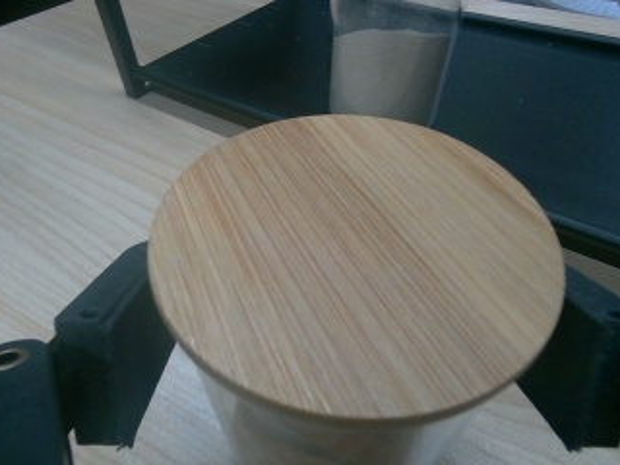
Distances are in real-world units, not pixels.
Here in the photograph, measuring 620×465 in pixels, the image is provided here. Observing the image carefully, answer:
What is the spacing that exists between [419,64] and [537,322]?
0.148 metres

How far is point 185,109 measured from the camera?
9.92 inches

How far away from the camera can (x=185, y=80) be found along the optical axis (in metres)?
0.251

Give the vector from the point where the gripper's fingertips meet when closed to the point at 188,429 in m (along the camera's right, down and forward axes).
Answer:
(-0.041, 0.053, 0.013)

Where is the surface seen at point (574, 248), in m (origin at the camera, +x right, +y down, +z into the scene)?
(0.104, 0.006, 0.170)

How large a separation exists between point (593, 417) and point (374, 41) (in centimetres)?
15.2

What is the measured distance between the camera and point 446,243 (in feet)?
0.239

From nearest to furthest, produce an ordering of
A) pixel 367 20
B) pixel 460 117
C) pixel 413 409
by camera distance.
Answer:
pixel 413 409
pixel 367 20
pixel 460 117

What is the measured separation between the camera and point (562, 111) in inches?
8.80

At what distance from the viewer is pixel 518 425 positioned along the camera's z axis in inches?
4.97

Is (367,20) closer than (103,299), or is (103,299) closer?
(103,299)

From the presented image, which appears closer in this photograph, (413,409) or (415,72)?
(413,409)

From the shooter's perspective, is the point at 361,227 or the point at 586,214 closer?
the point at 361,227

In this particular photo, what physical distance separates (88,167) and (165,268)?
18.3 cm

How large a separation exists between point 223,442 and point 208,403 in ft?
0.043

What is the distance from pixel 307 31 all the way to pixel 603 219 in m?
0.222

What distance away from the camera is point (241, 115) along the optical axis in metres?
0.226

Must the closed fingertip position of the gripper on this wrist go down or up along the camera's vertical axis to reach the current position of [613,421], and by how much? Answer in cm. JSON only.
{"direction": "down", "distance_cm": 2.4}

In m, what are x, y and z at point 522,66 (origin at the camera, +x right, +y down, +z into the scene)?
(0.128, -0.100, 0.260)

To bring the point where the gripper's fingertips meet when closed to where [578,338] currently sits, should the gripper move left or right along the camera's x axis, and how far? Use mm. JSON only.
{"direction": "right", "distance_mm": 40}

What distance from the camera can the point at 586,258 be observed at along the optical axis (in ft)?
0.554

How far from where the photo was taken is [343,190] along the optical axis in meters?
0.082

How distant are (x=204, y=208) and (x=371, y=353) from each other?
4.0 cm

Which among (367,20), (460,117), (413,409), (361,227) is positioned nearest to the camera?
(413,409)

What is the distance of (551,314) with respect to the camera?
2.50 inches

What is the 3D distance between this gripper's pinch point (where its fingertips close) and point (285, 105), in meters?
0.141

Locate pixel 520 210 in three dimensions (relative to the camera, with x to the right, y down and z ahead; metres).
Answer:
(0.039, -0.004, 0.079)
